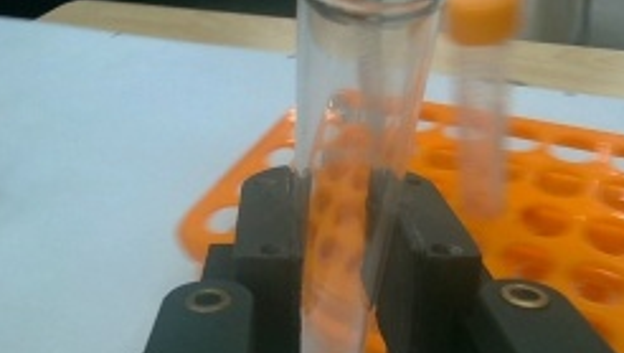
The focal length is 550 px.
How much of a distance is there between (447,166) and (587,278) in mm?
76

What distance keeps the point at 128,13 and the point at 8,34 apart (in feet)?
0.412

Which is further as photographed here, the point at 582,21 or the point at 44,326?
the point at 582,21

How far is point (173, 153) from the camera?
14.16 inches

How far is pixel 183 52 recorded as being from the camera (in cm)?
48.1

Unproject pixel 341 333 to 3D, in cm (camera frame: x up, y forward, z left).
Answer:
(-2.8, 9.5, -0.5)

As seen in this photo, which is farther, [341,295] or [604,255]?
[604,255]

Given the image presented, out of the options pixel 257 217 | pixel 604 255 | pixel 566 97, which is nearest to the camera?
pixel 257 217

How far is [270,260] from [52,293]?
0.239 metres

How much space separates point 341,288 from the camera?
88 mm

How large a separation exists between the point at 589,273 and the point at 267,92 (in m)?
0.273

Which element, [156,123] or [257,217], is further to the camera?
[156,123]

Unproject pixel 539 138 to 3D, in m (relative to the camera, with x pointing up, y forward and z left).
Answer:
(0.016, 0.240, -0.097)

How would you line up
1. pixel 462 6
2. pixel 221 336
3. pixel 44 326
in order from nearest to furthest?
pixel 221 336, pixel 462 6, pixel 44 326

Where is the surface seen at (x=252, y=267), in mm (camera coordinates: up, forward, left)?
(-13, 78, 8)

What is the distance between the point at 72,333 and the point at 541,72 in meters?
0.353

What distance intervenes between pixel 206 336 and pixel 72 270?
0.252 metres

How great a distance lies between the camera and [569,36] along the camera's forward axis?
1.490 m

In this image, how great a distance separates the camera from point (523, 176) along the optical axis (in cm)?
22.2

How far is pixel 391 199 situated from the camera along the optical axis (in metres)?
0.079

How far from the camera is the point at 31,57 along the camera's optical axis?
51.9 cm

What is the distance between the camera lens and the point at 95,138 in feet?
1.274

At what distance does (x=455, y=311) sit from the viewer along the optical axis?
0.079 metres
